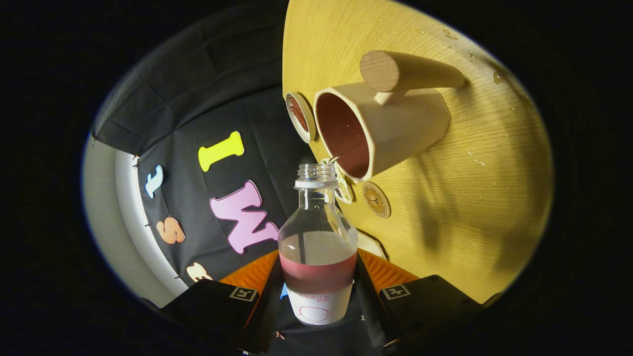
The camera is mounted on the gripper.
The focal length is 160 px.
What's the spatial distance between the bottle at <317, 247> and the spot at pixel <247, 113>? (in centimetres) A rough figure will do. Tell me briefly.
Estimated: 91 centimeters.
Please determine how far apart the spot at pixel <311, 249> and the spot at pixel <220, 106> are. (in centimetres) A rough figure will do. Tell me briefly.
Close to 106 centimeters.
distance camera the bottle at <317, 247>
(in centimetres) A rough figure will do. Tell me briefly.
The camera is 10 centimeters from the bottle at <317, 247>.
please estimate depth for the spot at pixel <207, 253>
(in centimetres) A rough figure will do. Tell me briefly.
64 centimeters from the camera.
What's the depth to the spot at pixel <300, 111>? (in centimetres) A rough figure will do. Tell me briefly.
The depth is 47 centimeters.
